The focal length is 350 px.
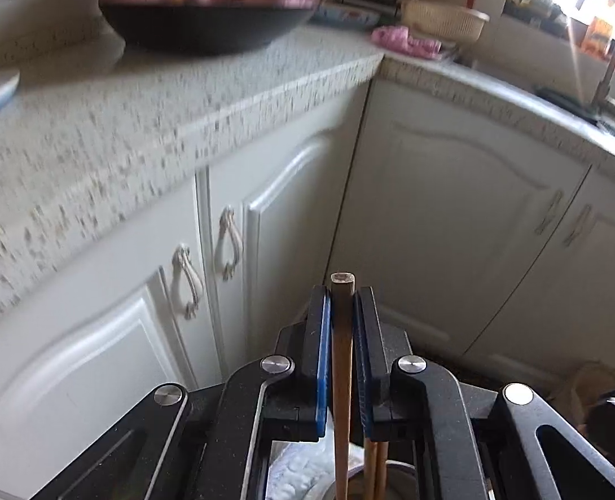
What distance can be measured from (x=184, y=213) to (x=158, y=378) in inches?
8.20

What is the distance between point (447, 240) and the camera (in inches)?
28.35

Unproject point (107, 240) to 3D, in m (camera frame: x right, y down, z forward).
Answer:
(-0.143, -0.004, 0.220)

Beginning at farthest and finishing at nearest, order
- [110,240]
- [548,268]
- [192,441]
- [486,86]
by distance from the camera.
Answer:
[548,268] > [486,86] > [110,240] > [192,441]

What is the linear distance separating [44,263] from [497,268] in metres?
0.784

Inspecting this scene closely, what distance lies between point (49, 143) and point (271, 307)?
1.702 feet

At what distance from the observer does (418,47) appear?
1.803 ft

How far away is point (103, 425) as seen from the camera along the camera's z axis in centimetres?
28.8

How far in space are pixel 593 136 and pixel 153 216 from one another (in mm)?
669

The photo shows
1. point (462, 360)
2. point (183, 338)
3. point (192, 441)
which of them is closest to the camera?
point (192, 441)

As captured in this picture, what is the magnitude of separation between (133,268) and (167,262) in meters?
0.043

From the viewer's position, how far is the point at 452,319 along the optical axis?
0.847 metres

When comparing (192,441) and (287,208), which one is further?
(287,208)

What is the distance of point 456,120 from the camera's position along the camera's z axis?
558 mm

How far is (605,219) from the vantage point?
1.628 feet

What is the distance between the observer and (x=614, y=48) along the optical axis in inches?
22.25

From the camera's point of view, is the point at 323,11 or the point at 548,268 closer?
the point at 548,268

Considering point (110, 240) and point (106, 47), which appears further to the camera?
point (106, 47)

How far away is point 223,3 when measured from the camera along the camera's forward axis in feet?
0.950

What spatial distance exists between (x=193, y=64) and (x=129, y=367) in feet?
1.088

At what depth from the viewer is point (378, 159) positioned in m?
0.689

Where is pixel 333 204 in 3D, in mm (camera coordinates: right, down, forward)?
(56, -99, 746)

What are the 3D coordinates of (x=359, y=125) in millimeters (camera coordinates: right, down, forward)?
(100, -247, 653)
